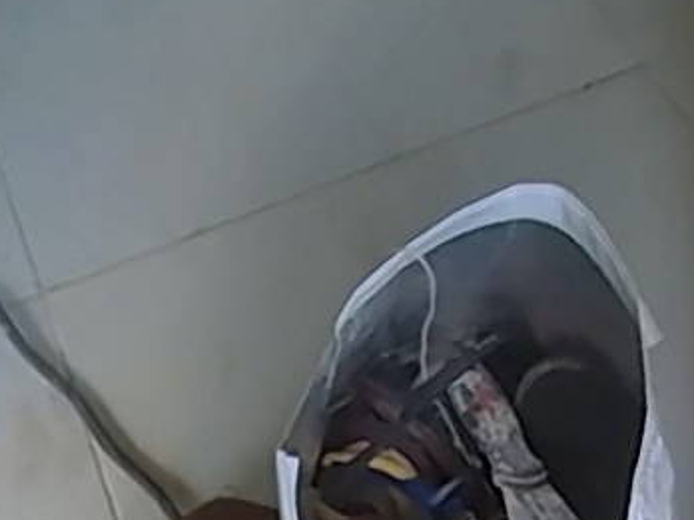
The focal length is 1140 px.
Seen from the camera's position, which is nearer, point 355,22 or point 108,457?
point 108,457

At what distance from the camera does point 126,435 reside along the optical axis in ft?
2.56

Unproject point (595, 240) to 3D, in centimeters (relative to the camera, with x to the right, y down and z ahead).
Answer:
(11.9, -1.0, 54.5)

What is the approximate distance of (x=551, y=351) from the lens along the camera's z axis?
64.8 centimetres

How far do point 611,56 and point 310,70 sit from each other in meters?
0.27

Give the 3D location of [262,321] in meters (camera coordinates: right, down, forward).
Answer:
(-0.059, 0.043, 0.801)

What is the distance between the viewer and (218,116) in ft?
3.42

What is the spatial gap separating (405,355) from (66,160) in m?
0.43

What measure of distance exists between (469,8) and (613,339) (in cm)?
50.8

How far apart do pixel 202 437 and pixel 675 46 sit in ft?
1.67

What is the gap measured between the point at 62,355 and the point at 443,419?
30.1 cm

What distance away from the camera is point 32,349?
0.81 m

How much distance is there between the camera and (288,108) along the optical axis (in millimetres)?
1033

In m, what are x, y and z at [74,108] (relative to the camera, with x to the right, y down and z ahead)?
(-0.242, -0.134, 1.043)

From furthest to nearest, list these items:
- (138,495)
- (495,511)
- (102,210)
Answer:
(102,210) > (138,495) > (495,511)

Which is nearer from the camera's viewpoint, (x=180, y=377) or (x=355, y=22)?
(x=180, y=377)

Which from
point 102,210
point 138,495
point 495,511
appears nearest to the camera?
point 495,511

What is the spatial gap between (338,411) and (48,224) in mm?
370

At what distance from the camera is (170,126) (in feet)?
3.44

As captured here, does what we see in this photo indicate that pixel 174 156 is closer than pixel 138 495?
No

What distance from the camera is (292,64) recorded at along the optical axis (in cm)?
106.4

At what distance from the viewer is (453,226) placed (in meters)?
0.56

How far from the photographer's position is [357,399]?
71.8 centimetres
